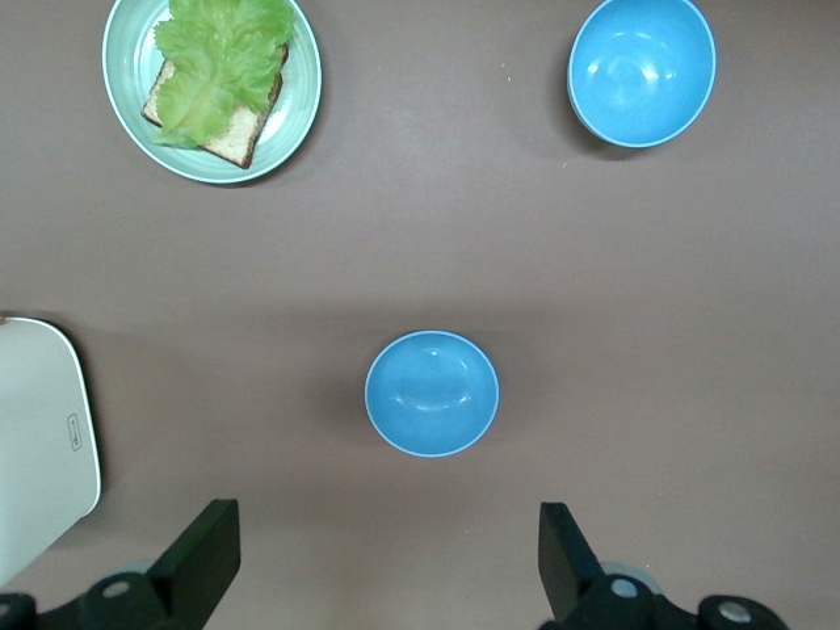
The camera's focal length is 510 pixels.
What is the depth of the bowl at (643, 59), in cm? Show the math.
Real size ≈ 12.9 cm
Edge pixels: (567, 74), (714, 74)
Size in the image = 714 - 567 = 147 px
Distance = focal length · real size / size in the image = 510 · 12.9 / 147 = 44.8 cm
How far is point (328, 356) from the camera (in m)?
0.552
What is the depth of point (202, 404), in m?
0.559
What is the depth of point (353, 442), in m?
0.574
